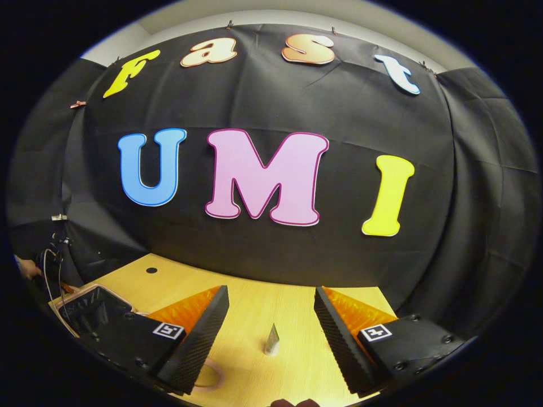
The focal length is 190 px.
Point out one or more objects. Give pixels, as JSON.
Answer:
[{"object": "small upright tube", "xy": [271, 340]}]

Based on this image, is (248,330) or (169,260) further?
(169,260)

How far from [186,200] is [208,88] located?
448mm

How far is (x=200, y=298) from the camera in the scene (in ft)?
0.353

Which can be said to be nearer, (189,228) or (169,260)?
(189,228)

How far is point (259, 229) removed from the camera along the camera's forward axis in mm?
566

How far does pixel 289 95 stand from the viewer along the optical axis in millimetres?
470

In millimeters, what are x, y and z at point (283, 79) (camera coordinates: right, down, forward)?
(40, -461, 461)

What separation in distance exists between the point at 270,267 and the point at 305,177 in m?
0.385

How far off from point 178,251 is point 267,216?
425mm

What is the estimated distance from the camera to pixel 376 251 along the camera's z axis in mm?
558

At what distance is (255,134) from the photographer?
1.629ft

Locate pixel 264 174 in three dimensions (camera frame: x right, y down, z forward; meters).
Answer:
(-0.020, -0.096, 0.515)

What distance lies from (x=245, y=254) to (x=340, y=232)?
33.9 cm

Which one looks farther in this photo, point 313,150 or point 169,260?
point 169,260

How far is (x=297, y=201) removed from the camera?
52.8cm

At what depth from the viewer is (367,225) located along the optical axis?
535 mm

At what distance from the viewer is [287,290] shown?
0.622 meters
